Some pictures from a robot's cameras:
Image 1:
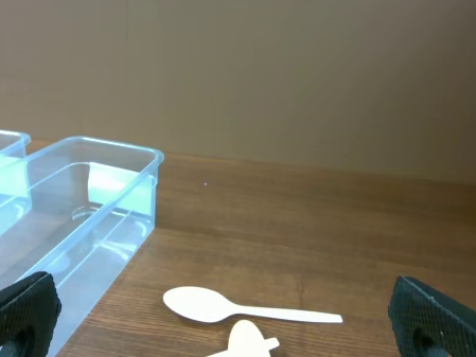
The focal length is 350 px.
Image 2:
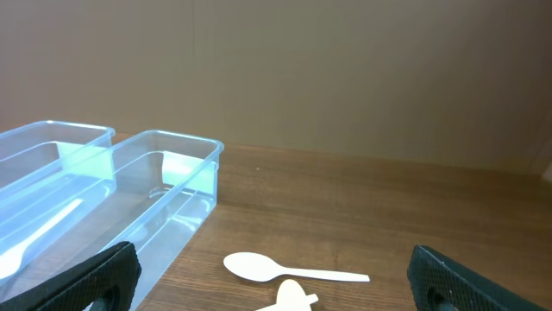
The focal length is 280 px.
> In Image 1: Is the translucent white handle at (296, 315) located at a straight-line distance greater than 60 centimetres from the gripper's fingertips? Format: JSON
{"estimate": false}
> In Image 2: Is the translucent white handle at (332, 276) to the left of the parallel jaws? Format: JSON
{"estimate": false}
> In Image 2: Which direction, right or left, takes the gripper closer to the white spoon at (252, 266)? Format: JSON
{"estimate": "left"}
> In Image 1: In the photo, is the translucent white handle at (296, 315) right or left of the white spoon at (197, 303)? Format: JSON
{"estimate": "right"}
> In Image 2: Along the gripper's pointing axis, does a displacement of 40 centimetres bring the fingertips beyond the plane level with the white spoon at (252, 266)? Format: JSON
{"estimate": true}
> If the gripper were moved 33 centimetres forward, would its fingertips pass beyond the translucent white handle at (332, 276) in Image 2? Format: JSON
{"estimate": true}
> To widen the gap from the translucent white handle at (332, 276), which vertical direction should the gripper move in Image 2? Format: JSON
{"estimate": "up"}
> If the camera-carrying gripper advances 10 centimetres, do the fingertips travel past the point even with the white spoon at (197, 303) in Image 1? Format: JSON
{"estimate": false}
